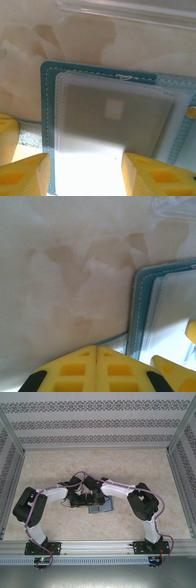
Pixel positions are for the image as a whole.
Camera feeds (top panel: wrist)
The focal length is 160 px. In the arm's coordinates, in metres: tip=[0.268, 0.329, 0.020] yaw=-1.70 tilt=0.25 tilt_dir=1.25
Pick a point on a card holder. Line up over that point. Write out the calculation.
Card holder: pixel (46, 122)
Where the gripper would land: (88, 154)
Error right in the picture ≈ -0.027 m
Error up in the picture ≈ 0.018 m
Picture right, in the arm's axes = (cos(yaw), sin(yaw)) = (cos(-1.70), sin(-1.70)) = (-0.129, -0.992)
Picture up, in the arm's axes = (-sin(yaw), cos(yaw)) = (0.992, -0.129)
Move = error right × picture right + error up × picture up = -0.027 × (-0.129, -0.992) + 0.018 × (0.992, -0.129) = (0.021, 0.024) m
New position = tip + move = (0.268, 0.329) + (0.021, 0.024) = (0.289, 0.353) m
Distance to move = √(0.021² + 0.024²) = 0.032 m
Lined up already (within 0.02 m)? 0.032 ≥ 0.02, so no
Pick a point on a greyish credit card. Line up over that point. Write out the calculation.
Greyish credit card: pixel (118, 118)
Where the gripper would land: (88, 154)
Error right in the picture ≈ 0.016 m
Error up in the picture ≈ 0.026 m
Picture right, in the arm's axes = (cos(yaw), sin(yaw)) = (cos(-1.70), sin(-1.70)) = (-0.129, -0.992)
Picture up, in the arm's axes = (-sin(yaw), cos(yaw)) = (0.992, -0.129)
Move = error right × picture right + error up × picture up = 0.016 × (-0.129, -0.992) + 0.026 × (0.992, -0.129) = (0.024, -0.019) m
New position = tip + move = (0.268, 0.329) + (0.024, -0.019) = (0.292, 0.310) m
Distance to move = √(0.024² + (-0.019)²) = 0.031 m
Lined up already (within 0.02 m)? 0.031 ≥ 0.02, so no
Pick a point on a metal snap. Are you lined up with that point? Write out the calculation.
Metal snap: pixel (193, 111)
Where the gripper would land: (88, 154)
Error right in the picture ≈ 0.051 m
Error up in the picture ≈ 0.034 m
Picture right, in the arm's axes = (cos(yaw), sin(yaw)) = (cos(-1.70), sin(-1.70)) = (-0.129, -0.992)
Picture up, in the arm's axes = (-sin(yaw), cos(yaw)) = (0.992, -0.129)
Move = error right × picture right + error up × picture up = 0.051 × (-0.129, -0.992) + 0.034 × (0.992, -0.129) = (0.027, -0.055) m
New position = tip + move = (0.268, 0.329) + (0.027, -0.055) = (0.295, 0.274) m
Distance to move = √(0.027² + (-0.055)²) = 0.061 m
Lined up (within 0.02 m)? 0.061 ≥ 0.02, so no
